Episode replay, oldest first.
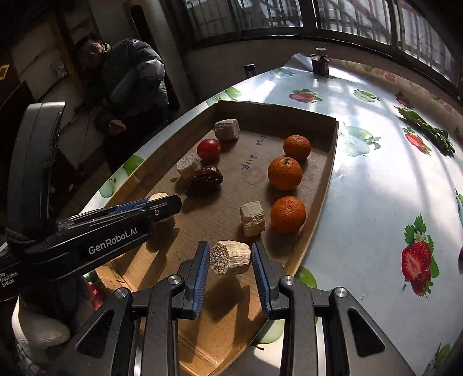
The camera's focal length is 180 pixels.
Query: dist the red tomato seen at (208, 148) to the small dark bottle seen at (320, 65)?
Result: The direct distance between the red tomato seen at (208, 148) and the small dark bottle seen at (320, 65) works out to 508 mm.
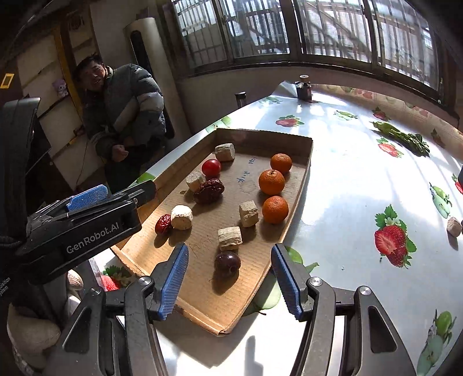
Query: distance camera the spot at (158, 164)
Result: The camera is separated from the spot at (158, 164) by 326 mm.
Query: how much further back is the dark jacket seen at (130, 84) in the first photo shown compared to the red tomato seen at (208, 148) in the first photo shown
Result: The offset in depth of the dark jacket seen at (130, 84) in the first photo shown relative to the red tomato seen at (208, 148) in the first photo shown is 461 mm.
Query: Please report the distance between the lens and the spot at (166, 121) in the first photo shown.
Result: In camera coordinates, the spot at (166, 121) in the first photo shown has a depth of 1032 mm.
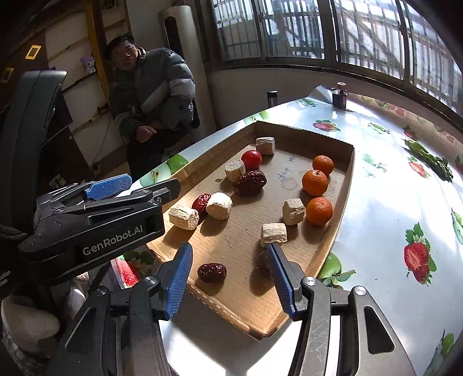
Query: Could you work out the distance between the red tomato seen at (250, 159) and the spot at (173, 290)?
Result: The vector from the red tomato seen at (250, 159) to the spot at (173, 290) has a length of 220 mm.
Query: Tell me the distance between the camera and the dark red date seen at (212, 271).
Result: By my estimate, the dark red date seen at (212, 271) is 151 mm from the camera.
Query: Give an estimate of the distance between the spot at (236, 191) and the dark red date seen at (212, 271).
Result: The distance separating the spot at (236, 191) and the dark red date seen at (212, 271) is roughly 111 mm.
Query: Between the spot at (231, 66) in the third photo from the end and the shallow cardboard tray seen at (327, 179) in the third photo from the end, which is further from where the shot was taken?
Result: Out of the shallow cardboard tray seen at (327, 179) in the third photo from the end and the spot at (231, 66) in the third photo from the end, the one further from the camera is the spot at (231, 66) in the third photo from the end.
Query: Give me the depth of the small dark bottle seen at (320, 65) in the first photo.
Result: From the lens, the small dark bottle seen at (320, 65) in the first photo is about 383 mm away.
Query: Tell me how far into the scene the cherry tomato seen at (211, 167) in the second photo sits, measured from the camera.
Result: The estimated depth of the cherry tomato seen at (211, 167) in the second photo from the camera is 275 mm.
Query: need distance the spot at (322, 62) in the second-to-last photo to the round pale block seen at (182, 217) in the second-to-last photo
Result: The distance from the spot at (322, 62) in the second-to-last photo to the round pale block seen at (182, 217) in the second-to-last photo is 1433 mm.
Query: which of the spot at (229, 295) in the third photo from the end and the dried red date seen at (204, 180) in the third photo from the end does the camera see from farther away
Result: Between the spot at (229, 295) in the third photo from the end and the dried red date seen at (204, 180) in the third photo from the end, the greater distance from the camera belongs to the dried red date seen at (204, 180) in the third photo from the end.
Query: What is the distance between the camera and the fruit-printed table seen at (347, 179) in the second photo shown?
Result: Looking through the camera, the fruit-printed table seen at (347, 179) in the second photo shown is about 230 mm away.
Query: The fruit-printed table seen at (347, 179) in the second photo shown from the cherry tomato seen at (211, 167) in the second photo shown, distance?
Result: The distance separating the fruit-printed table seen at (347, 179) in the second photo shown and the cherry tomato seen at (211, 167) in the second photo shown is roughly 216 mm.
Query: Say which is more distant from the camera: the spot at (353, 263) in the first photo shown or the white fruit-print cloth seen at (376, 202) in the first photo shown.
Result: Measured from the camera, the farther of the spot at (353, 263) in the first photo shown and the white fruit-print cloth seen at (376, 202) in the first photo shown is the white fruit-print cloth seen at (376, 202) in the first photo shown.
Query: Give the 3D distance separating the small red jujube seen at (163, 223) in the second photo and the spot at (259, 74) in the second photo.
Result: A string stretched from the small red jujube seen at (163, 223) in the second photo to the spot at (259, 74) in the second photo would measure 1435 mm.
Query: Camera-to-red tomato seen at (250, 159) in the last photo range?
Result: The image puts the red tomato seen at (250, 159) in the last photo at a depth of 259 mm.
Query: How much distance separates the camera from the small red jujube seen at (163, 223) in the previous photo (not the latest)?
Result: From where the picture was taken, the small red jujube seen at (163, 223) in the previous photo (not the latest) is about 216 mm away.
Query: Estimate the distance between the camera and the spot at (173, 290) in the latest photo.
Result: Looking through the camera, the spot at (173, 290) in the latest photo is about 74 mm away.
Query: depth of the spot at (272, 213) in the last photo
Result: The range from the camera to the spot at (272, 213) in the last photo is 206 mm.
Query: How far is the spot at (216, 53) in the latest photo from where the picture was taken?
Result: In camera coordinates, the spot at (216, 53) in the latest photo has a depth of 1504 mm.
